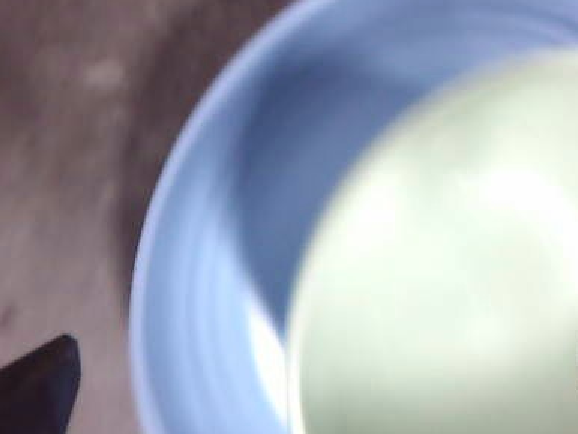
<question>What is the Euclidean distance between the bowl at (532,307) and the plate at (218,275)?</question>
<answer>97 mm</answer>
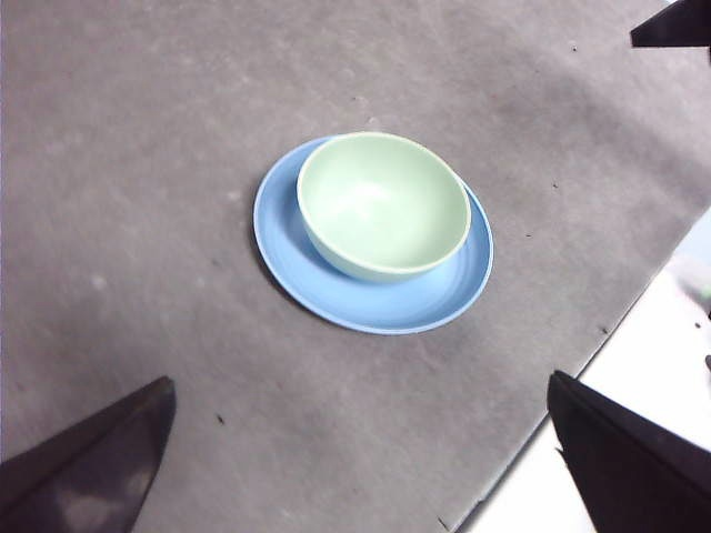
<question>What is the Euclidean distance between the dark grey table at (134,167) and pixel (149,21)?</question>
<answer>199 mm</answer>
